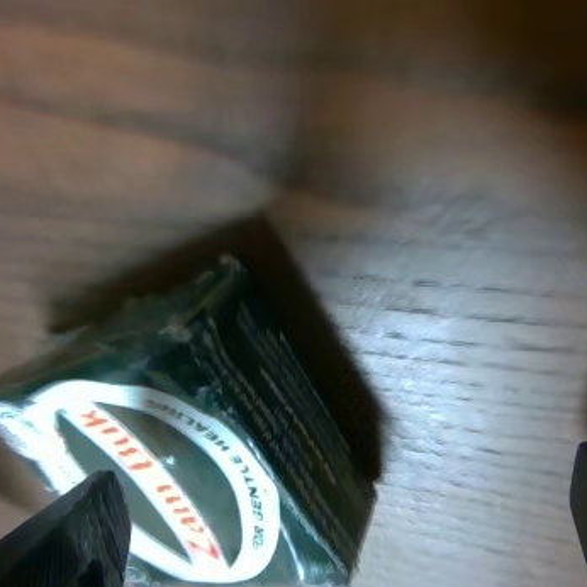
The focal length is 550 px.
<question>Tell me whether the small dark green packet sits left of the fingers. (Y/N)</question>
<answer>Y</answer>
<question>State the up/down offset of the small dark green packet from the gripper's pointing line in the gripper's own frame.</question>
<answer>up 17mm</answer>
